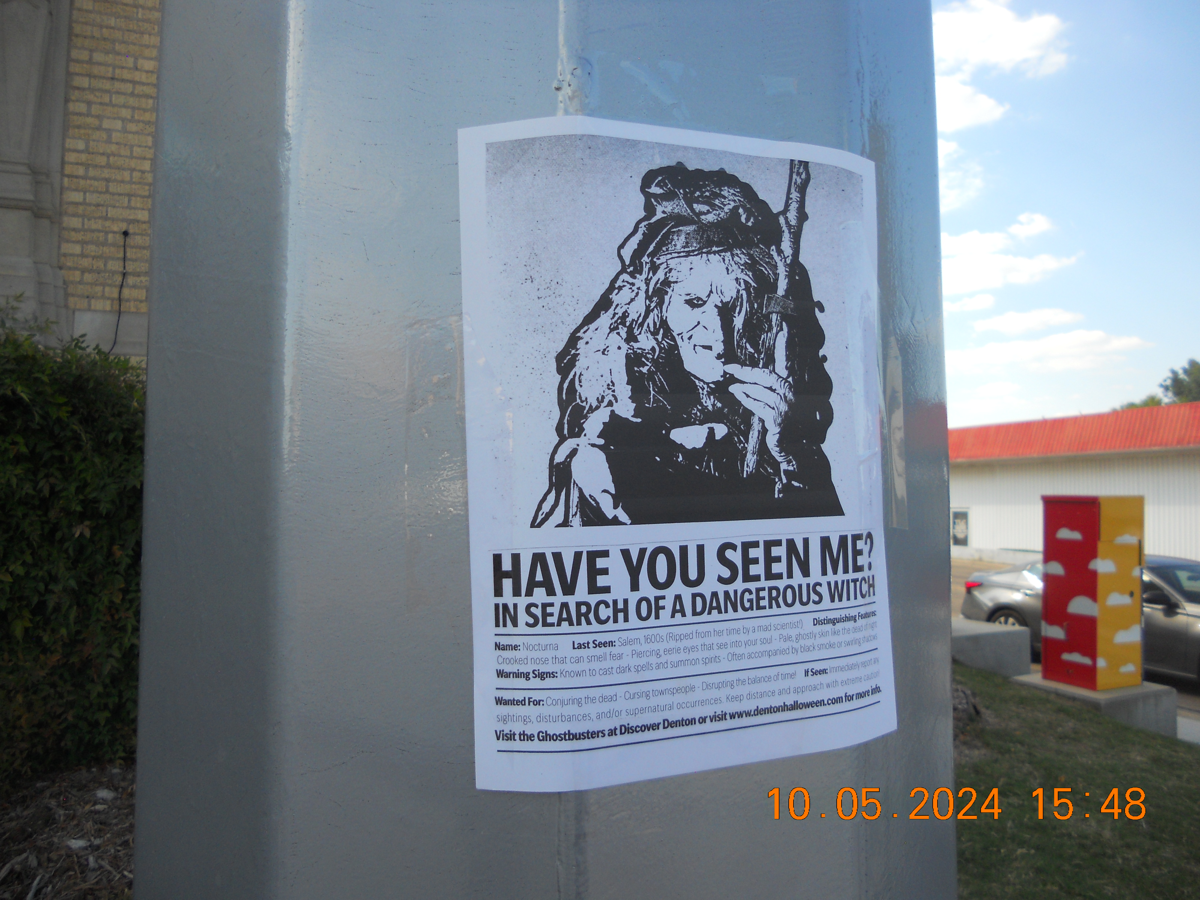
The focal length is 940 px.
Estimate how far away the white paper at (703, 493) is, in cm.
41.7
